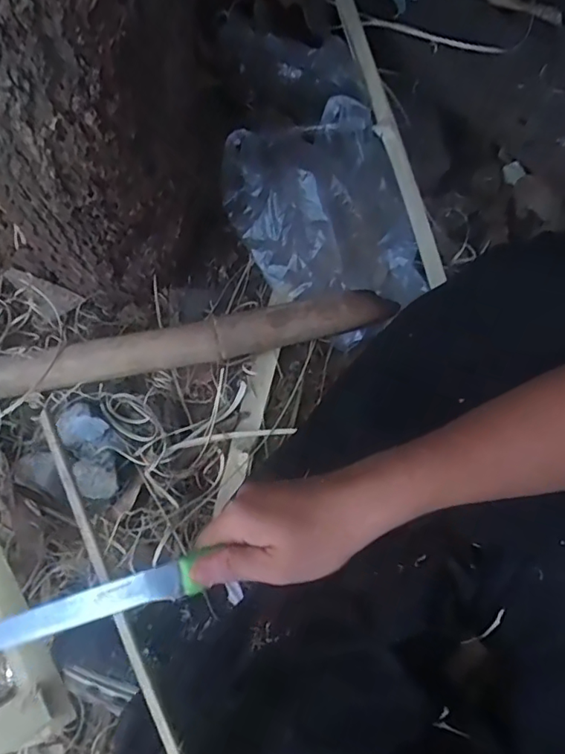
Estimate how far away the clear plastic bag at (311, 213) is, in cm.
60.1
